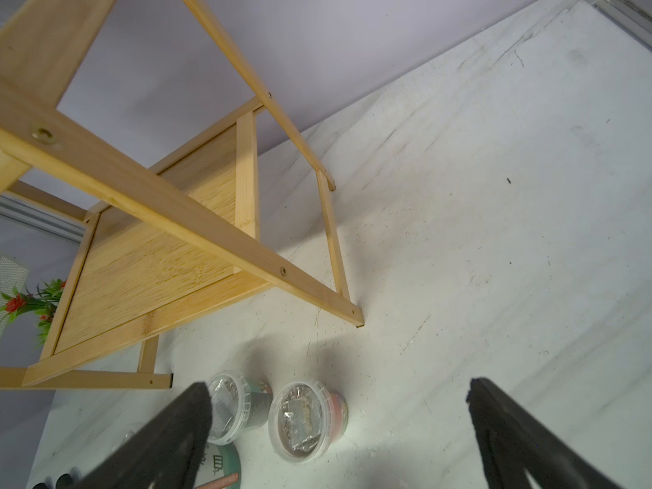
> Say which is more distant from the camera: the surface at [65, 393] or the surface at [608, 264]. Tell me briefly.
The surface at [65, 393], I'd say.
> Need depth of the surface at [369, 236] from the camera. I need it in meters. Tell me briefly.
Close to 0.389 m.
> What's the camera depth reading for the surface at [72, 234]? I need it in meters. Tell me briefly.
Estimated at 0.761 m.
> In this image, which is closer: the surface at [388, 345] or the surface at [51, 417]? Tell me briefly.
Going with the surface at [388, 345].
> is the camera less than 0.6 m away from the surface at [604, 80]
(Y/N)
Y
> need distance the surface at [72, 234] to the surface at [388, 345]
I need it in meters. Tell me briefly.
Looks like 0.879 m.
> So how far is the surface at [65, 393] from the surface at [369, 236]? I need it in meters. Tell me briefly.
About 0.691 m apart.
